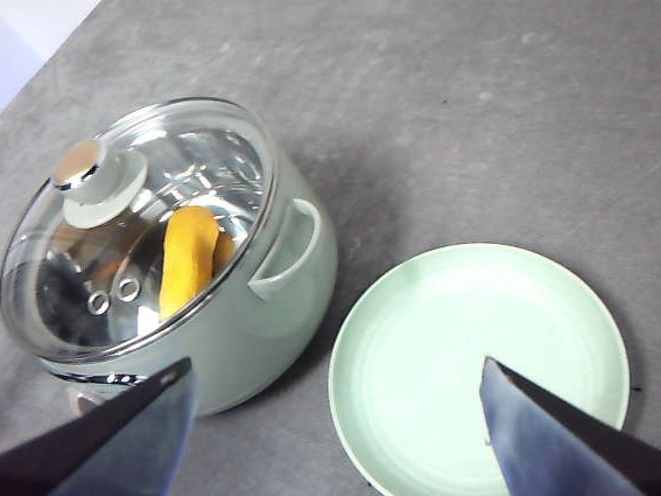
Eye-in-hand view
how wide the steamer is? 21.9 centimetres
i need the depth for the steamer 35.3 centimetres
